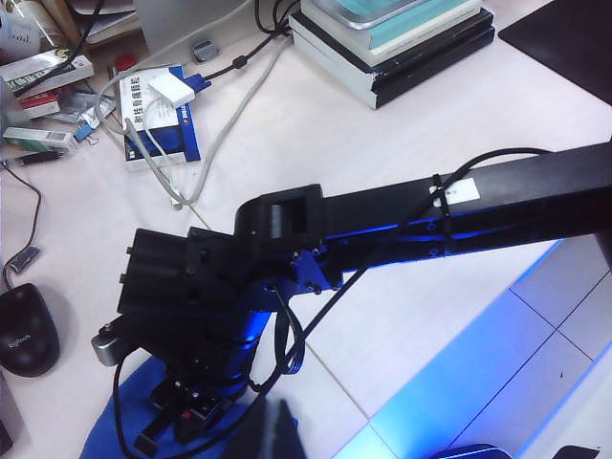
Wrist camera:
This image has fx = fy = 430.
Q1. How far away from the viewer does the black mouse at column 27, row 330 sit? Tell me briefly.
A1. Approximately 0.453 metres.

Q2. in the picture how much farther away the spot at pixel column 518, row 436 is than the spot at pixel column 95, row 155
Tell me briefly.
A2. The spot at pixel column 518, row 436 sits 0.539 metres further back.

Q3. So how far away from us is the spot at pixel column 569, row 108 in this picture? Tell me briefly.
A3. I'd say 0.706 metres.

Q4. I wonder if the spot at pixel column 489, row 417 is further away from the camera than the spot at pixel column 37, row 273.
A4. Yes.

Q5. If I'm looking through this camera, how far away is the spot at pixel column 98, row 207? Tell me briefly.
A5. Depth: 0.577 metres.

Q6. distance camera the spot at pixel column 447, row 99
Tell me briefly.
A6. About 0.710 metres from the camera.

